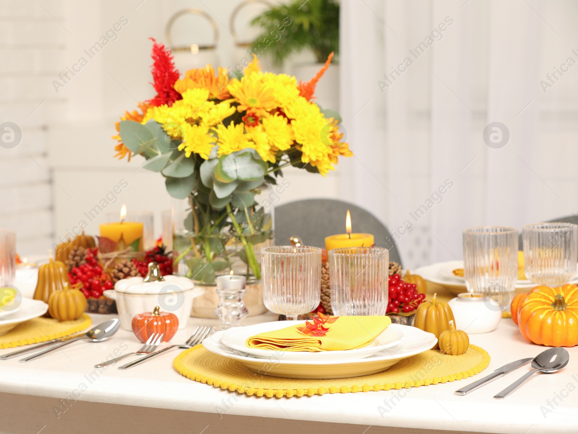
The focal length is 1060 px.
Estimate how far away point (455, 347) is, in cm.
140.6
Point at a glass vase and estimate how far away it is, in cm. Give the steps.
Pixel: (222, 247)
Edges: (214, 317), (221, 209)
Span in pixels = sqrt((221 - 214)^2 + (317 - 209)^2) = 108 px
True span: about 17.2 cm
Distance from the camera = focal length * true span / span in pixels = 1060 * 17.2 / 108 = 168.8 cm
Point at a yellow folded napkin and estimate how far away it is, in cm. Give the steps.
Pixel: (323, 334)
Edges: (246, 343), (389, 324)
Span in pixels = sqrt((389 - 246)^2 + (343 - 324)^2) = 144 px
True span: about 18.5 cm
Distance from the camera = focal length * true span / span in pixels = 1060 * 18.5 / 144 = 136.2 cm
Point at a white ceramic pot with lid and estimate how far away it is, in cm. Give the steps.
Pixel: (153, 296)
Edges: (104, 295), (204, 292)
Span in pixels = sqrt((204 - 104)^2 + (295 - 292)^2) = 100 px
True span: about 15.1 cm
Distance from the camera = focal length * true span / span in pixels = 1060 * 15.1 / 100 = 160.1 cm
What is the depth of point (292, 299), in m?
1.495
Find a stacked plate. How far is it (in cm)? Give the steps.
Pixel: (320, 362)
Edges: (209, 350), (435, 344)
Span in pixels = sqrt((435 - 209)^2 + (350 - 344)^2) = 226 px
True span: about 28.3 cm
Distance from the camera = focal length * true span / span in pixels = 1060 * 28.3 / 226 = 132.7 cm
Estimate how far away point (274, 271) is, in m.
1.492
